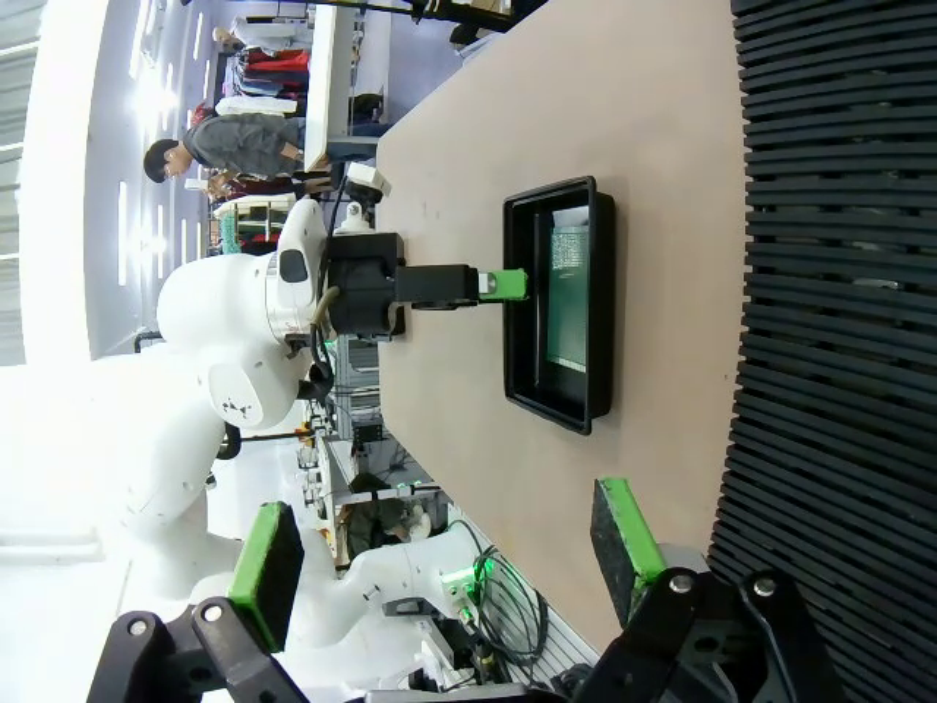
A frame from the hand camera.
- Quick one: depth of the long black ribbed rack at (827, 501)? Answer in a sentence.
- From the lens, the long black ribbed rack at (827, 501) is about 21.0 cm away.
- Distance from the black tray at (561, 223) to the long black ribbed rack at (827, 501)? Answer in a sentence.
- The straight-line distance between the long black ribbed rack at (827, 501) and the black tray at (561, 223) is 31.7 cm.
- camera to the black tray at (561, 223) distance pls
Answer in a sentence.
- The estimated depth of the black tray at (561, 223) from the camera is 44.6 cm.
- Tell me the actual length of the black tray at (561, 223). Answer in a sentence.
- Based on the photo, the length of the black tray at (561, 223) is estimated at 19.2 cm.
